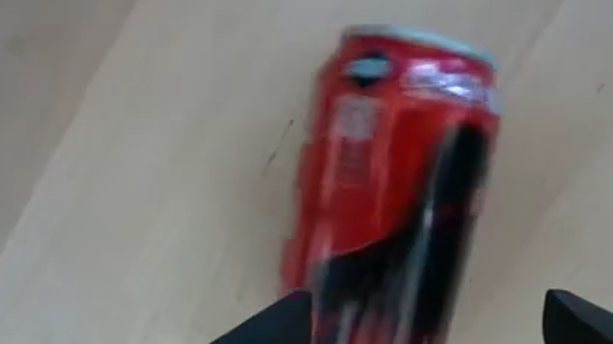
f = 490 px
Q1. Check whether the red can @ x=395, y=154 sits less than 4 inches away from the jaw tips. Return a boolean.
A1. true

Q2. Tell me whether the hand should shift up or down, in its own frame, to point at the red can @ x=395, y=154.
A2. up

